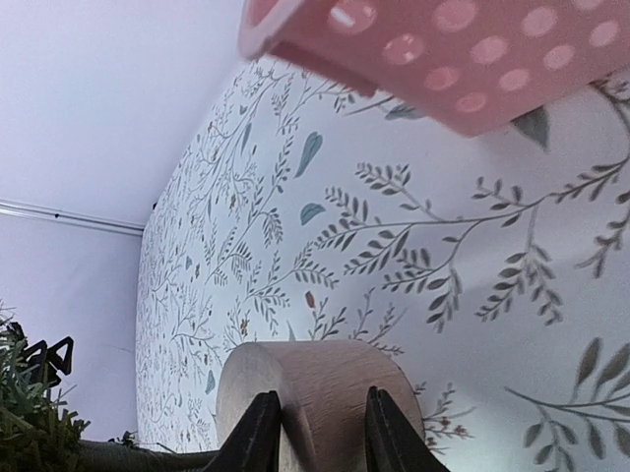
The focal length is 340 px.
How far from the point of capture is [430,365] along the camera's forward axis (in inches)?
4.32

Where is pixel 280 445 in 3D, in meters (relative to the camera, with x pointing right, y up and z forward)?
(-0.011, -0.066, 0.090)

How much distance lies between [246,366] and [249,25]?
0.112 m

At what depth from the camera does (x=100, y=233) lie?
2.826ft

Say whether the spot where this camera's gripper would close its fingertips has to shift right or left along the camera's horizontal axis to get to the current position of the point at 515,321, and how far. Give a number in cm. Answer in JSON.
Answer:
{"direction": "right", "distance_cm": 5.9}

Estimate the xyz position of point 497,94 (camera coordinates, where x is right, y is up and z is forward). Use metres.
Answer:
(0.052, 0.040, 0.080)

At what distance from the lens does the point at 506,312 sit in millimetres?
91

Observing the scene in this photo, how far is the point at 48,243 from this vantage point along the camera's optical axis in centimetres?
75.1

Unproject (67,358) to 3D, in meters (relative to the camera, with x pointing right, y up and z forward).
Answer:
(-0.493, -0.246, 0.506)

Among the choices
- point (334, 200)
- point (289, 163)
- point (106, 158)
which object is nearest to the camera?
point (334, 200)

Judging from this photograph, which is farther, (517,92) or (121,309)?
(121,309)

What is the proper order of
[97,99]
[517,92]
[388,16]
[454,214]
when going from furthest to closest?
[97,99] > [454,214] > [517,92] > [388,16]

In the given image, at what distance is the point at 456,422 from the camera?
0.096 meters

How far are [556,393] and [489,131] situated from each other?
0.288 ft

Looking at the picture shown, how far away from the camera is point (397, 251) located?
0.133m

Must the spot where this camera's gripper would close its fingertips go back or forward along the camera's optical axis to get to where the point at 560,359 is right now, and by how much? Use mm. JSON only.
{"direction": "back", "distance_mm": 20}

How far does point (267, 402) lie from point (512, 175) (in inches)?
4.04

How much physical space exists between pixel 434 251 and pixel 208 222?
0.912 feet

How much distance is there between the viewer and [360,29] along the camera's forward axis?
0.061 metres

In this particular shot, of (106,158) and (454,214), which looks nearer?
(454,214)

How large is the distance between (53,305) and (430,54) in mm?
1026

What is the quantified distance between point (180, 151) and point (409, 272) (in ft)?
1.831

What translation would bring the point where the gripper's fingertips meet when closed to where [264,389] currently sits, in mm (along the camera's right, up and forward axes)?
(-19, 0, 10)

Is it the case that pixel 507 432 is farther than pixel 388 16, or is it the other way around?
pixel 507 432

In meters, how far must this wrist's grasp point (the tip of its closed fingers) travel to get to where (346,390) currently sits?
0.009

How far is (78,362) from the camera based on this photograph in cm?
71.8

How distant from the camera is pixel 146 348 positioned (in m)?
0.620
